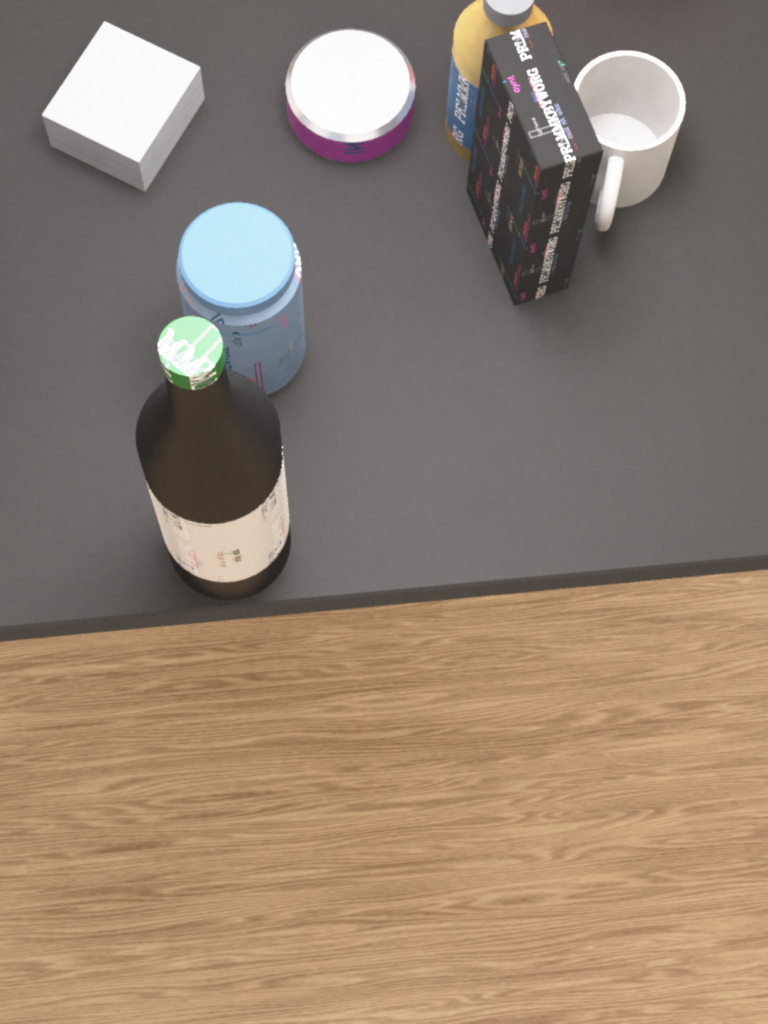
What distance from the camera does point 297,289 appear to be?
3.555 ft

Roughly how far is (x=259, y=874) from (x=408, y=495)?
865 mm

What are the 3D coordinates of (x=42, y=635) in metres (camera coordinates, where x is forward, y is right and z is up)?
(1.156, -0.212, -0.076)

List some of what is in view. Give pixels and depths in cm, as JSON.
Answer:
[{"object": "can", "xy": [350, 95], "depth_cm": 121.5}, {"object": "mug", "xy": [630, 116], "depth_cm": 124.9}]

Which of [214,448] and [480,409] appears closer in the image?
[214,448]

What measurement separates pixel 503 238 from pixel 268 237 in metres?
0.178

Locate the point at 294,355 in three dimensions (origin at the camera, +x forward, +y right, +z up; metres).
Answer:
(1.156, -0.055, 0.097)

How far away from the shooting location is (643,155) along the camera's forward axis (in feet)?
3.835

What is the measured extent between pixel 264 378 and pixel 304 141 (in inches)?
7.18

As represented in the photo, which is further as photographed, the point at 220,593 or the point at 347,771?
the point at 347,771

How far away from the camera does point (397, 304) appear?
1.207 metres

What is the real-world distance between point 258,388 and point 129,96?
1.051ft

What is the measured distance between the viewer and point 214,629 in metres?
2.009

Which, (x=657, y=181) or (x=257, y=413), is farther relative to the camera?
(x=657, y=181)

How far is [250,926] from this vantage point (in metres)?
1.910

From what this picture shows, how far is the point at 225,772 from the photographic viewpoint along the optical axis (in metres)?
1.960

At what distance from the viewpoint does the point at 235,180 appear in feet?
4.047

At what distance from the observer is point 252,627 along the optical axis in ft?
6.596
